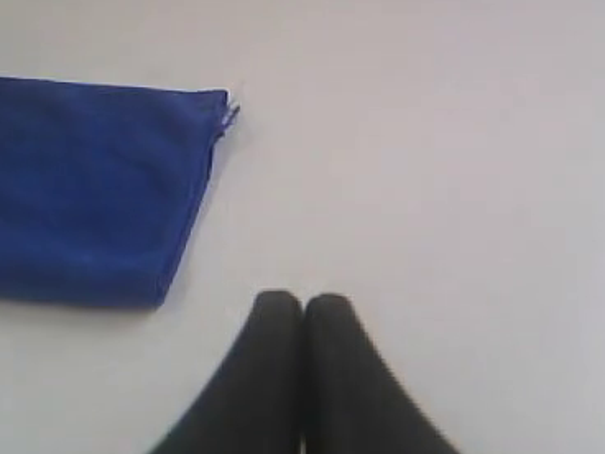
Q: Is pixel (165, 374) at a shallower depth than pixel (188, 66)? Return a boolean.
A: true
Q: Compare the depth of pixel (474, 10) and pixel (467, 329). Which is farther?
A: pixel (474, 10)
Q: What distance is pixel (357, 7) from the camera at, in mm?
A: 631 mm
Q: What's the depth of pixel (124, 333) in this frame, in mm?
A: 389 mm
Q: Tell me how far into the scene pixel (459, 73) sits, measured from the camera. Measure in mm.
A: 555 mm
Q: distance pixel (467, 329) and pixel (188, 66)
Measure in mm.
A: 290 mm
